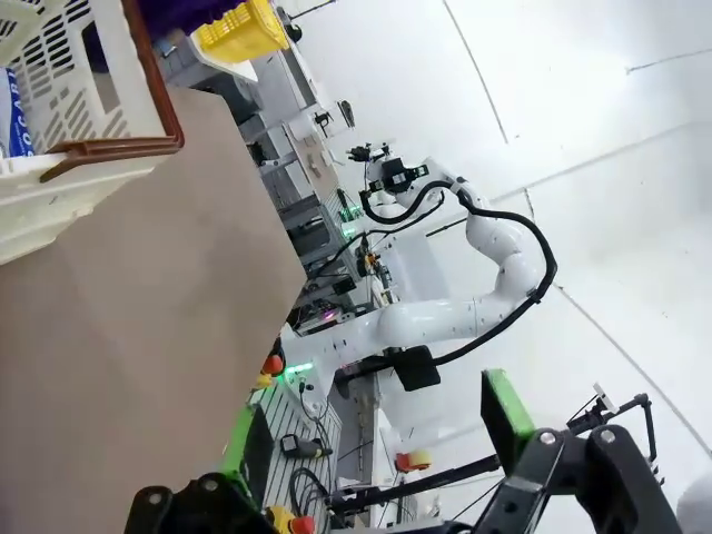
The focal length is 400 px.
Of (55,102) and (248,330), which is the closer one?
(55,102)

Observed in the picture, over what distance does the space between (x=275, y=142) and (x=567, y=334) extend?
3.603 m

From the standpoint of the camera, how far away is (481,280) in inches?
195.89

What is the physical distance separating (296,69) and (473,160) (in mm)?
2419

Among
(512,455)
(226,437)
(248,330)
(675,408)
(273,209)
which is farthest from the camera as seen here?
(675,408)

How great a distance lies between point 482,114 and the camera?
439.7 cm

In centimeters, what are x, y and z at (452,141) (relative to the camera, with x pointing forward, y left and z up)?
(456.4, -107.0, 176.3)

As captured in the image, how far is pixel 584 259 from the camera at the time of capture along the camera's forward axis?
15.670 feet

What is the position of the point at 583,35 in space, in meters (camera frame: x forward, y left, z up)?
(3.756, -2.728, 3.135)

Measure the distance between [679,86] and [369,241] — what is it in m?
4.713

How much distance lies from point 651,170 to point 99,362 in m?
5.790

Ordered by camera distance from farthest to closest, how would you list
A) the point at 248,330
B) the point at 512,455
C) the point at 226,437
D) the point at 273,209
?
1. the point at 273,209
2. the point at 248,330
3. the point at 226,437
4. the point at 512,455

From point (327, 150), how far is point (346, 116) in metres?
0.389

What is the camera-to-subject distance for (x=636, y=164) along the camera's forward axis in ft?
13.759

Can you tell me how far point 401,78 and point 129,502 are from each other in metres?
4.978

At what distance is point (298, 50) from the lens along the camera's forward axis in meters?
4.491

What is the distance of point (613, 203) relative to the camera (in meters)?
4.466

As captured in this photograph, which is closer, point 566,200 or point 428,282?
point 428,282

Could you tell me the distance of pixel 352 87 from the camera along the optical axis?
14.923 ft

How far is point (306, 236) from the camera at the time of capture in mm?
3282

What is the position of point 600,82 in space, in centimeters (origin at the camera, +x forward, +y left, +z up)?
(393.9, -294.4, 254.8)

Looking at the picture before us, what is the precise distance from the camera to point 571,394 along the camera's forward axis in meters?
3.123

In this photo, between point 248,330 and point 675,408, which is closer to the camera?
point 248,330
